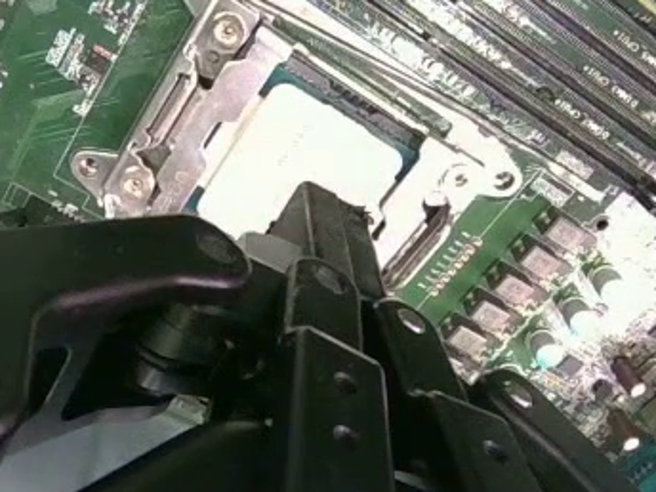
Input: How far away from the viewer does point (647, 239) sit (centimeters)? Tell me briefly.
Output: I'd say 21.9 cm.
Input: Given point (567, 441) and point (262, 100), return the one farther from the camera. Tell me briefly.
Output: Point (262, 100) is further away.
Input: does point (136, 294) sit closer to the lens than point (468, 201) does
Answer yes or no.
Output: Yes
